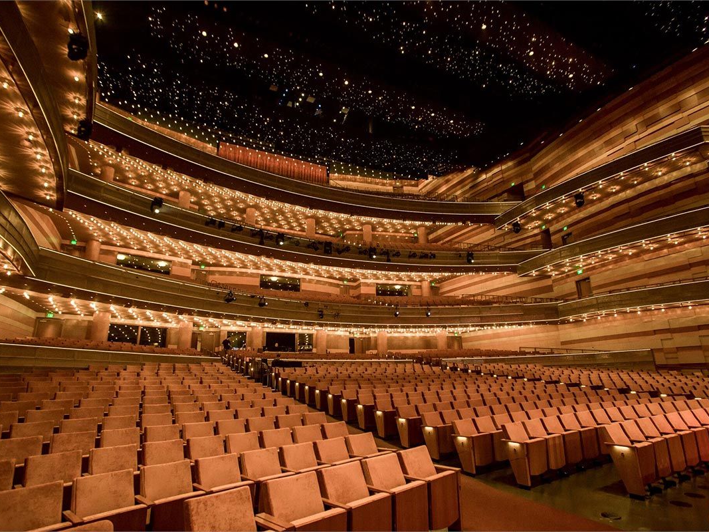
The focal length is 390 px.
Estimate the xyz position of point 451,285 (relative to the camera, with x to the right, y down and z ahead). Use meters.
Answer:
(6.73, 1.36, 26.65)

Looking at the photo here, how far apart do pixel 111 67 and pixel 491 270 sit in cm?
2056

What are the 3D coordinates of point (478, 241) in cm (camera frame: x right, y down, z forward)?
(824, -160, 2547)

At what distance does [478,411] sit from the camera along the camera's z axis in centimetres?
524

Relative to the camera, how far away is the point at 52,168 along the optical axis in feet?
28.3

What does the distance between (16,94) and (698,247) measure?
20.5 meters

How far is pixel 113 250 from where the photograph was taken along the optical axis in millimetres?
18852

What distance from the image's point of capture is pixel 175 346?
19715mm

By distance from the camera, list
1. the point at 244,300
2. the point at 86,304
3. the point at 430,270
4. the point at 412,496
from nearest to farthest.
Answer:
the point at 412,496
the point at 86,304
the point at 244,300
the point at 430,270

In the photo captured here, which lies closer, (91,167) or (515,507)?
(515,507)

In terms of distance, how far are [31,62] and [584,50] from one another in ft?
57.6

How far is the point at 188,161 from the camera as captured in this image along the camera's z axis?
55.0ft

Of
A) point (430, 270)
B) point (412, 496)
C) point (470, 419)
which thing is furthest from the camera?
point (430, 270)

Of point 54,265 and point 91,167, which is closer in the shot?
point 54,265

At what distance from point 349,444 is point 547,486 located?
203 cm

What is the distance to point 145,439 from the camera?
11.9ft

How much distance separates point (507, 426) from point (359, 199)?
727 inches

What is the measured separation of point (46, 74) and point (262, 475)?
796cm

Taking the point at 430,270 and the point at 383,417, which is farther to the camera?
the point at 430,270

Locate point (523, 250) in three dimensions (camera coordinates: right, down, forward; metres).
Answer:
(9.43, -0.86, 21.36)

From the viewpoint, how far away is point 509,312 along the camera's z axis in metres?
19.9

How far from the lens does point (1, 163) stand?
8.38m

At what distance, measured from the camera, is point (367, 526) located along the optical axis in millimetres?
2405
